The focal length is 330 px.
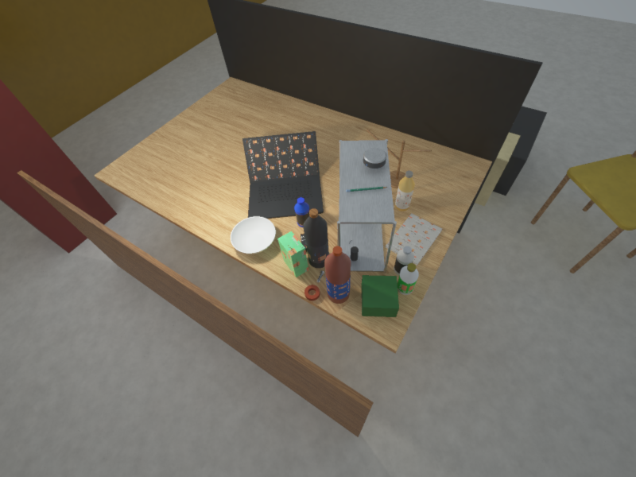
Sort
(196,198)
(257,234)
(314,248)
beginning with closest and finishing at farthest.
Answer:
(314,248) → (257,234) → (196,198)

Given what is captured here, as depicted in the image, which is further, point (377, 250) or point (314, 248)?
point (377, 250)

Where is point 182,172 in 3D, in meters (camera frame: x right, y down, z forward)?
(-0.722, -0.354, 1.762)

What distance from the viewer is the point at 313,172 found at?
1.654 m

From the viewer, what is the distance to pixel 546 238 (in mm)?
2099

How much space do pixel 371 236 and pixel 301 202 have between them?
33.7 centimetres

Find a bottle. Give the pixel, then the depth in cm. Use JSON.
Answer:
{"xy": [301, 211], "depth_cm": 141.0}

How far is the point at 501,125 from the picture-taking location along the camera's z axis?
1.512m

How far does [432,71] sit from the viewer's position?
4.957 feet

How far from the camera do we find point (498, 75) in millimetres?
1375

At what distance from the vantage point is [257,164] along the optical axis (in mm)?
1631

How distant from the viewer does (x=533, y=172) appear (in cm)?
243.4

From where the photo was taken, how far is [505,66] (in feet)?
4.385

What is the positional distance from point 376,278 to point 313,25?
1.327m

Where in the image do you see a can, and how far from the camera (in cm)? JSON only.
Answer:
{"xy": [374, 158], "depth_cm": 120.3}

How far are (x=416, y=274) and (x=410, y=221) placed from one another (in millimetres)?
351

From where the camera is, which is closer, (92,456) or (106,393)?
(92,456)

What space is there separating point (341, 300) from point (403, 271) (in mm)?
256

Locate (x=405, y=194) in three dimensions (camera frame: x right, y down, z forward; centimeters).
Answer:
(37.9, -19.0, 142.5)
